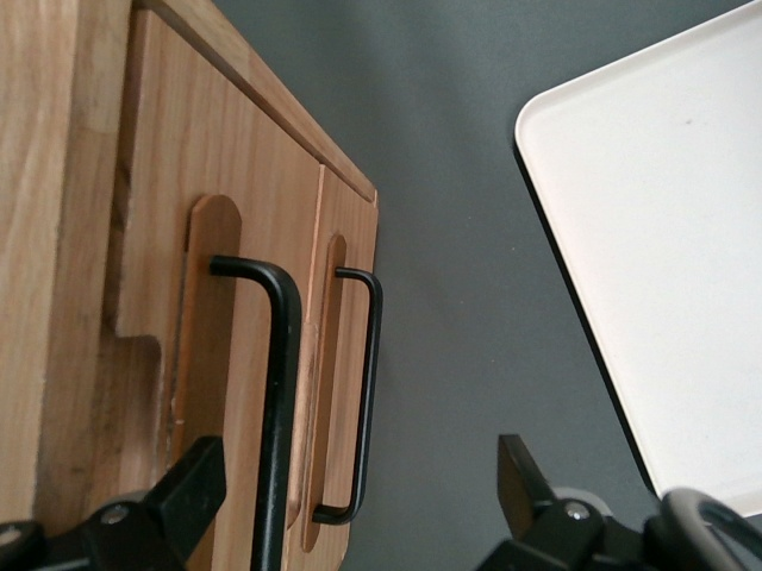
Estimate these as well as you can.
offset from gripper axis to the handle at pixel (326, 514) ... left by 30 mm, down by 115 mm
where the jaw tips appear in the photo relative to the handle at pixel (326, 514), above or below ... above
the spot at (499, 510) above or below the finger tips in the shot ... below
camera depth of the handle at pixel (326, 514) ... 301 mm
